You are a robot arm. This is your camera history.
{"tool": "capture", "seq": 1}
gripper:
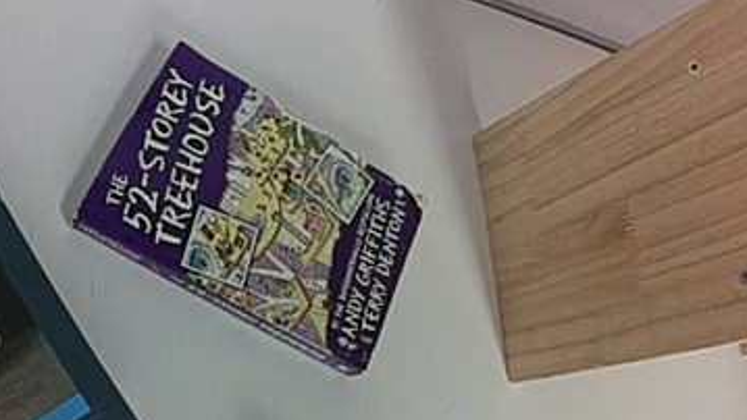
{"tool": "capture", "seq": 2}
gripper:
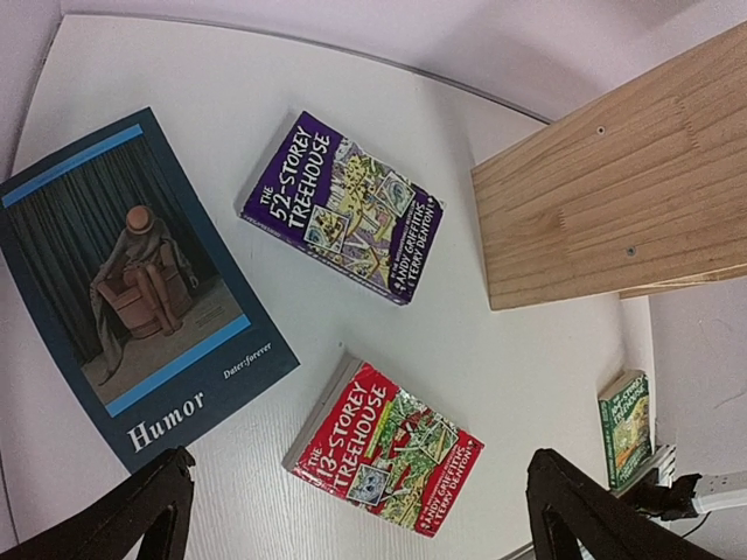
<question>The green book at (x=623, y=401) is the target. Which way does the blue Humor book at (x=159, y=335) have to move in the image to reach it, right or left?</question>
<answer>right</answer>
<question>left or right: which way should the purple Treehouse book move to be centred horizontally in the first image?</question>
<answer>right</answer>
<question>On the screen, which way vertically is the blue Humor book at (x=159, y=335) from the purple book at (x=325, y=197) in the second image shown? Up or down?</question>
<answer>down</answer>
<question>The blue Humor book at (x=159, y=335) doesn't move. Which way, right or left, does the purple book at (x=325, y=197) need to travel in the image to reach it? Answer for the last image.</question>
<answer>left</answer>
